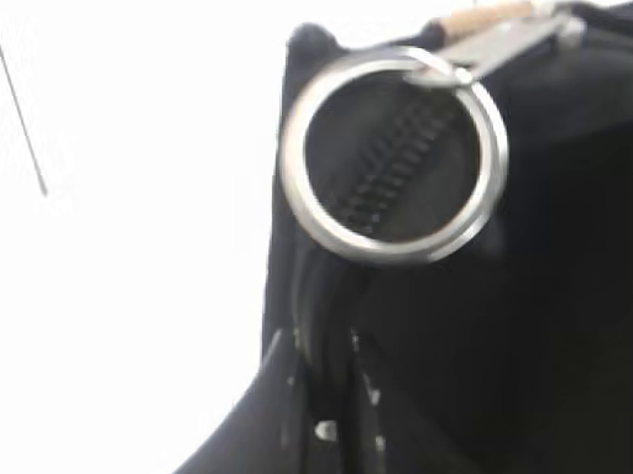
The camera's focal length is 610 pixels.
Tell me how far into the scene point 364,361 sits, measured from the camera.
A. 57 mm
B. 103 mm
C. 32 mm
B

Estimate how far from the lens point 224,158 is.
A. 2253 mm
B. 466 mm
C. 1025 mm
B

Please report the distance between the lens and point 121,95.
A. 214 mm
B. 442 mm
B

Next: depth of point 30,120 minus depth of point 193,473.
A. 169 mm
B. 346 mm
B

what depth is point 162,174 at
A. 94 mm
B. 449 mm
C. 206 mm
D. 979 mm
B

